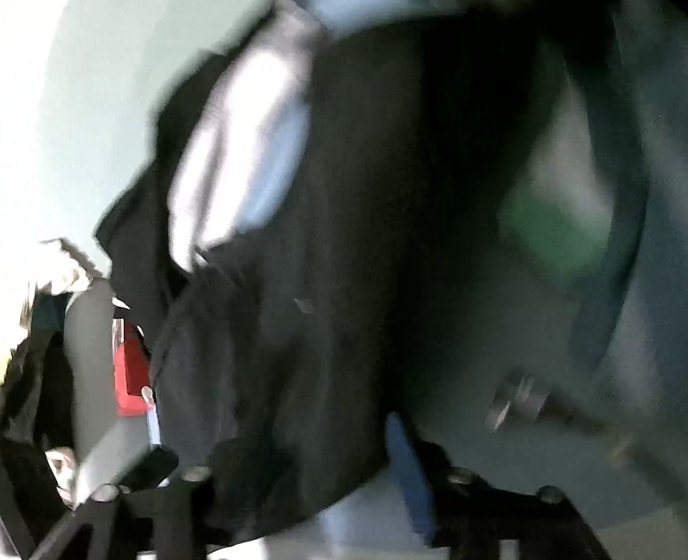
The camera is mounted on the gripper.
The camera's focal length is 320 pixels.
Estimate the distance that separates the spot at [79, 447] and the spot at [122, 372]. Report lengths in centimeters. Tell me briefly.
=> Approximately 22.0cm.
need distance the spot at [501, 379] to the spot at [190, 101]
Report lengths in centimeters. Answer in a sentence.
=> I'd say 39.7cm.
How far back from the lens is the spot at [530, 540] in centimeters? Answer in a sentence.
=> The camera is 4.6cm from the spot at [530, 540].
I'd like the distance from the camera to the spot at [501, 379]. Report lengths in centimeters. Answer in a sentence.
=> It's about 17.9cm away.
